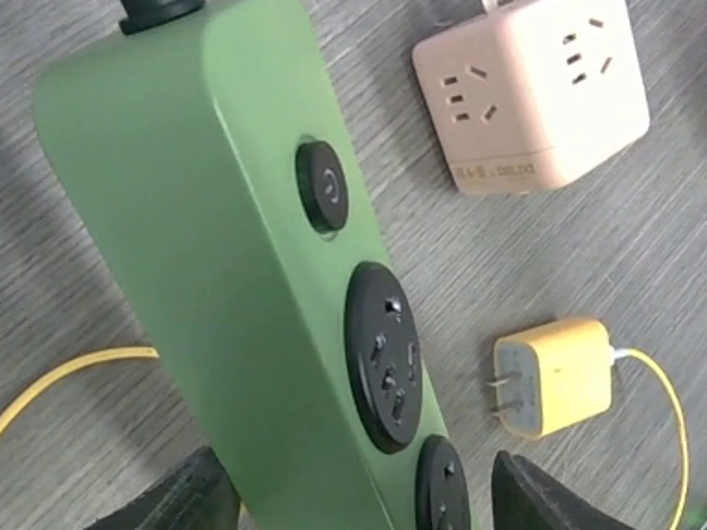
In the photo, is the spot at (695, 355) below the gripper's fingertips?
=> no
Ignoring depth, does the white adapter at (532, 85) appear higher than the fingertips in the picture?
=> yes
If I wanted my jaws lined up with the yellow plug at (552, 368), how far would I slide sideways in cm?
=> 7.3 centimeters to the right
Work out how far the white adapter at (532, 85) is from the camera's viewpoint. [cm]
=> 22.5 centimeters
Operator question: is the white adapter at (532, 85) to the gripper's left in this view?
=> no
